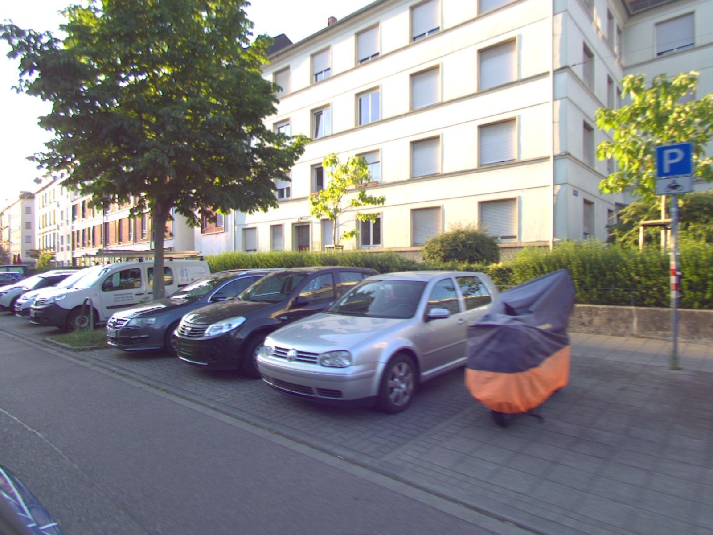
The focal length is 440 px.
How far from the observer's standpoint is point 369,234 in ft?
80.5

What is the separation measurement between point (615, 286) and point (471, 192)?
10120 mm

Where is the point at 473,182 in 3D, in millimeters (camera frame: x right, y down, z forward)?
(4779, -3374, 18072)

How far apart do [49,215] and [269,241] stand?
2501 inches

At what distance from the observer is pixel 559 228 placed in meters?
15.8

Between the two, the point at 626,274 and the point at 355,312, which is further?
the point at 626,274

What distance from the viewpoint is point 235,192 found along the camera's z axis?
10243 mm

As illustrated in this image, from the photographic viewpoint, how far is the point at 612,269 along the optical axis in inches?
339

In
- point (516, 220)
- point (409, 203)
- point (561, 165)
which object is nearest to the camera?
point (561, 165)

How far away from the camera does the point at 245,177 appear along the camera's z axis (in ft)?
33.4

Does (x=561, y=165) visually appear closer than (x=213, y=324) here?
No

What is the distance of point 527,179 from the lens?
652 inches

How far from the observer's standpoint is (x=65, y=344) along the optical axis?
943 cm

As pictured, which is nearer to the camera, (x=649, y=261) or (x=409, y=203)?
(x=649, y=261)

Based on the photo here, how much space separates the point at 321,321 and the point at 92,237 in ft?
192

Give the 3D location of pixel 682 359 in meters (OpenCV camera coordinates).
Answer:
(4.74, 1.29, 6.37)

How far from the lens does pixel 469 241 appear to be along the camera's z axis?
14.8 m

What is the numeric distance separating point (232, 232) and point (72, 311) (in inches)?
745

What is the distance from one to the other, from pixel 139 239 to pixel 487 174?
36342mm

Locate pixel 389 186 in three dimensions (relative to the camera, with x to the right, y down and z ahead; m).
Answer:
(1.55, -3.73, 20.99)

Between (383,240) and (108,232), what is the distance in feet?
124

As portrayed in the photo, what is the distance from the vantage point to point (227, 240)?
30536mm

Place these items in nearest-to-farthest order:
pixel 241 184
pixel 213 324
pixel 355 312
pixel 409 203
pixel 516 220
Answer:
pixel 355 312, pixel 213 324, pixel 241 184, pixel 516 220, pixel 409 203
